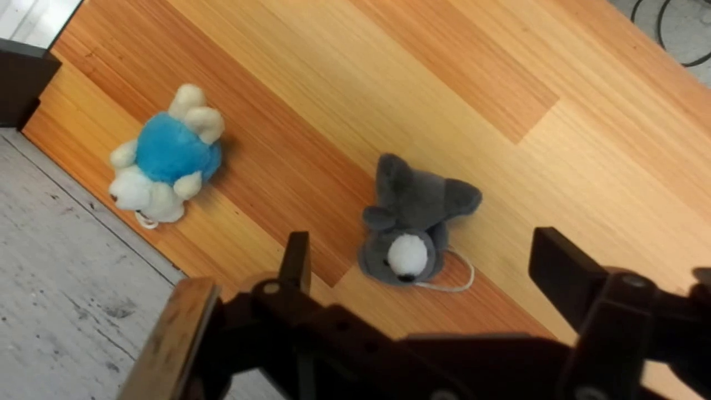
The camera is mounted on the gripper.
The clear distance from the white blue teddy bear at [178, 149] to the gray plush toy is 7.5 centimeters.
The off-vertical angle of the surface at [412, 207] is 77°.
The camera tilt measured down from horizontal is 82°.
